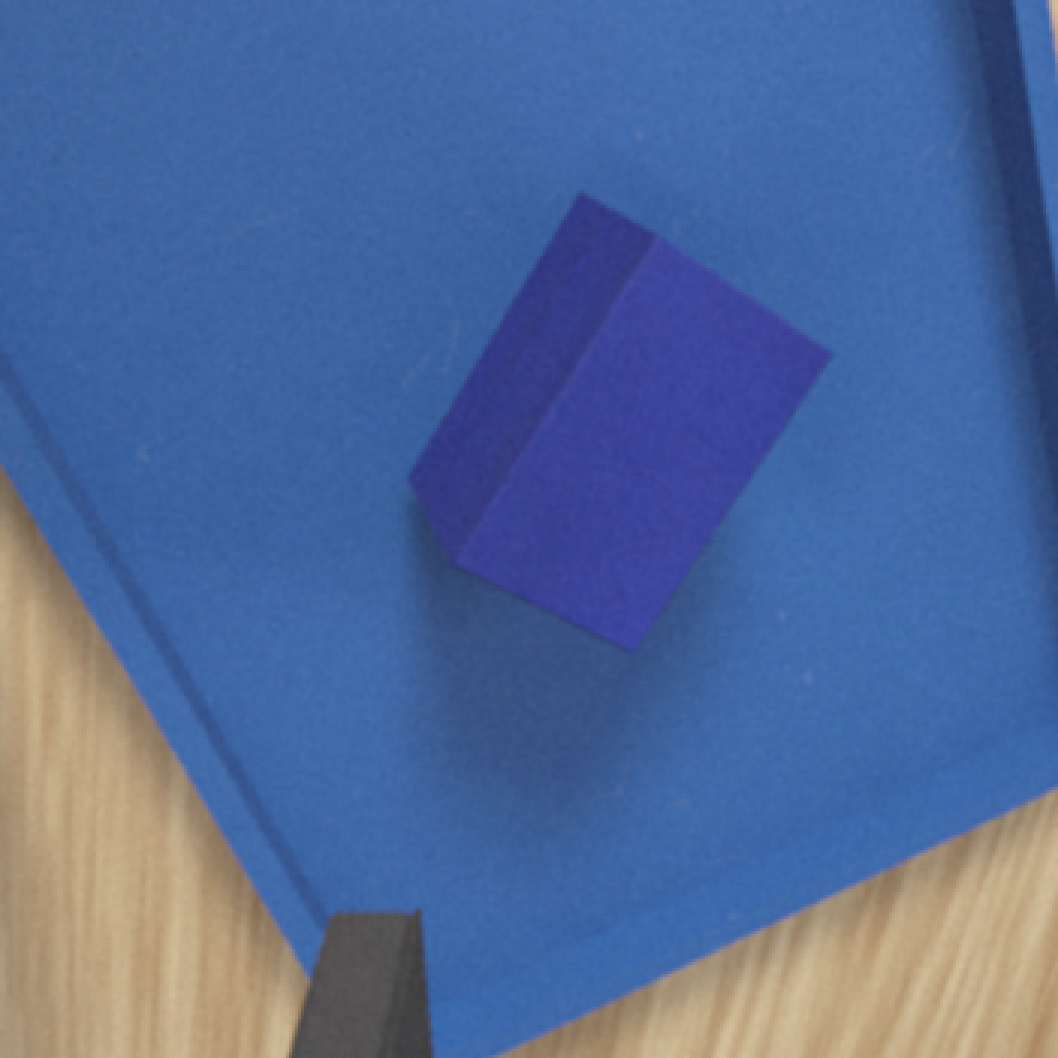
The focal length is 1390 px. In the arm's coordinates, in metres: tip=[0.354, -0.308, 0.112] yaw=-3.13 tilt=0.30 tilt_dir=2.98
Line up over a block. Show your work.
Block: at (610, 426)
Going straight down, the gripper lands at: (503, 553)
Offset right in the image ~ 0.009 m
Offset up in the image ~ 0.041 m
Image right, in the arm's axes = (cos(yaw), sin(yaw)) = (cos(-3.13), sin(-3.13)) = (-1.000, -0.012)
Image up, in the arm's axes = (-sin(yaw), cos(yaw)) = (0.012, -1.000)
Move = offset right * image right + offset up * image up = 0.009 * (-1.000, -0.012) + 0.041 * (0.012, -1.000) = (-0.009, -0.041) m
Target = tip + move = (0.354, -0.308) + (-0.009, -0.041) = (0.345, -0.349) m
Distance to move = sqrt((-0.009)**2 + (-0.041)**2) = 0.042 m
Lined up to begin with (within 0.02 m)? 0.042 >= 0.02, so no
